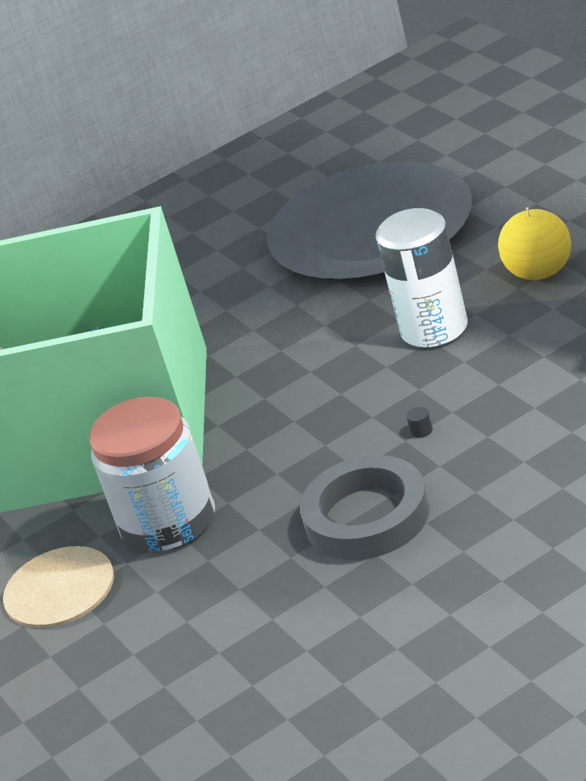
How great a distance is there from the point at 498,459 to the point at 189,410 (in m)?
0.29

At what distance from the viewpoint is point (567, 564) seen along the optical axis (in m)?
1.71

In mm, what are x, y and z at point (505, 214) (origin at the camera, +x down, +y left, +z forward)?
(-181, -219, 2154)

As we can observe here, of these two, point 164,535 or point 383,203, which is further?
point 383,203

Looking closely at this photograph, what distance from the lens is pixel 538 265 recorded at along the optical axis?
6.595 ft

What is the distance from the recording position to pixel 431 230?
1.93m

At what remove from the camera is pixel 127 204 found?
2.36m

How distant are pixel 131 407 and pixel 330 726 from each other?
1.196ft

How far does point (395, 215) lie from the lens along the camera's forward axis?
1969mm

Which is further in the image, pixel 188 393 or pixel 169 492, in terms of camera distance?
pixel 188 393

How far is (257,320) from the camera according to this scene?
210.5 cm

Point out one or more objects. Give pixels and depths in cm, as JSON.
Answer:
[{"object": "can", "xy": [422, 278], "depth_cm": 194.4}]

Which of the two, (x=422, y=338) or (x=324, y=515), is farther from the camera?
(x=422, y=338)

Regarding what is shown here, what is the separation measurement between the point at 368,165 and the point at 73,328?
40.7 cm

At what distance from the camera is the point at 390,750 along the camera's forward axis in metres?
1.59

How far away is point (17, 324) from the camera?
2.06 m

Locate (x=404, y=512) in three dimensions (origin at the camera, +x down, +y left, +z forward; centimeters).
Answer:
(10.4, -9.5, 177.3)

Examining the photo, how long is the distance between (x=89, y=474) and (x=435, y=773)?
0.51 m
